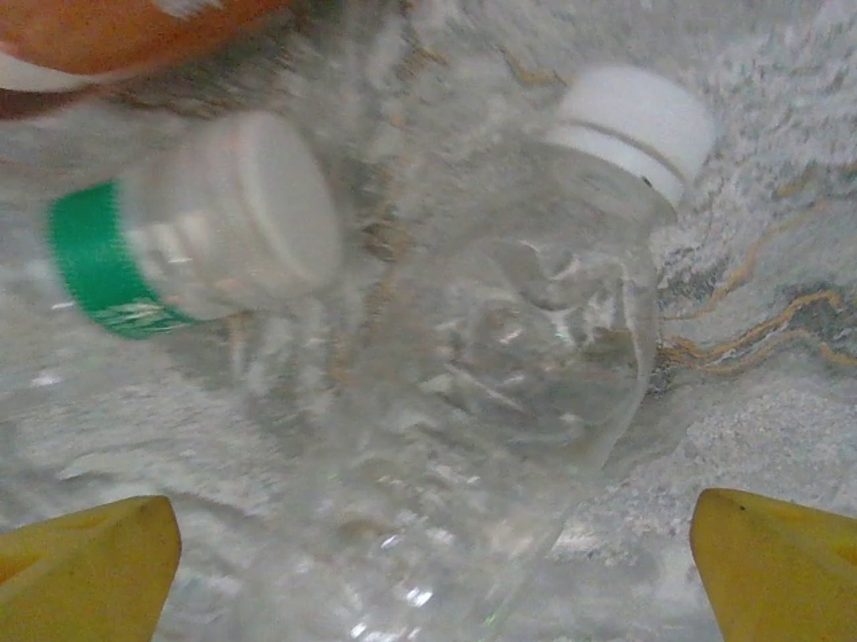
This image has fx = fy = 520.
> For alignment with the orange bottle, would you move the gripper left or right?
Left.
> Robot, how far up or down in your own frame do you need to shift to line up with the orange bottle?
Up 7.7 centimetres.
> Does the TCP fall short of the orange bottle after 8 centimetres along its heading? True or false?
False.
